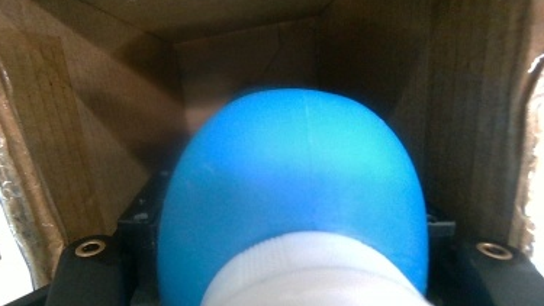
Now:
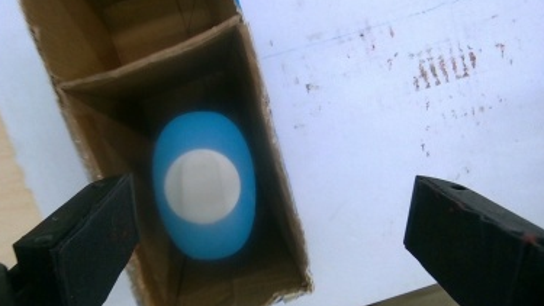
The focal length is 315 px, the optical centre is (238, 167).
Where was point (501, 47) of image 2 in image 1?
out of view
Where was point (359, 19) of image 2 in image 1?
out of view
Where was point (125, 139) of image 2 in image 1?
[136, 104]
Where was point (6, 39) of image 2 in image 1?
out of view
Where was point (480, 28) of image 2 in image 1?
out of view
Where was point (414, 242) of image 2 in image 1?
on the gripper
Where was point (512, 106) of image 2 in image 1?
out of view
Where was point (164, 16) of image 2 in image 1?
out of view
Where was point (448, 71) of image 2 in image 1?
out of view
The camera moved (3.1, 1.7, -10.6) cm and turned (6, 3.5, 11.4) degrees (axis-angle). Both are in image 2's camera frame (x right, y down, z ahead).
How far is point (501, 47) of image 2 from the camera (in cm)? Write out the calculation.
Match in image 1: out of view, so can't triangulate
Estimated depth ≈ 33.4 cm
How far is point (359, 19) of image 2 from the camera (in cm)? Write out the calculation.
Match in image 1: out of view, so can't triangulate
Estimated depth ≈ 32.0 cm
